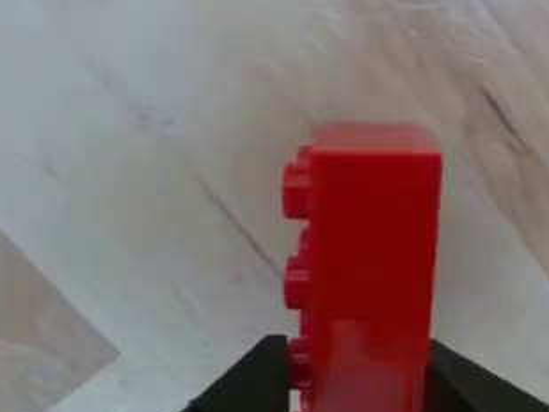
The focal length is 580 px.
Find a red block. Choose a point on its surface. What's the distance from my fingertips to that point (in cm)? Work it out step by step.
Where the fingertips would meet: at (356, 361), depth ~ 10.9 cm
Red block: at (363, 176), depth ~ 8.4 cm
Ahead = object depth - fingertip depth = 8.4 - 10.9 = -2.5 cm
Right of the fingertips ~ -0.1 cm
Down from the fingertips ~ -3.1 cm
Distance = sqrt(ahead**2 + right**2 + down**2) = sqrt((-2.5)**2 + (-0.1)**2 + (-3.1)**2) = 4.0 cm
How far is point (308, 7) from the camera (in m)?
0.10
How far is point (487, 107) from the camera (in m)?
0.11
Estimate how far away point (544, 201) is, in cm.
11.2
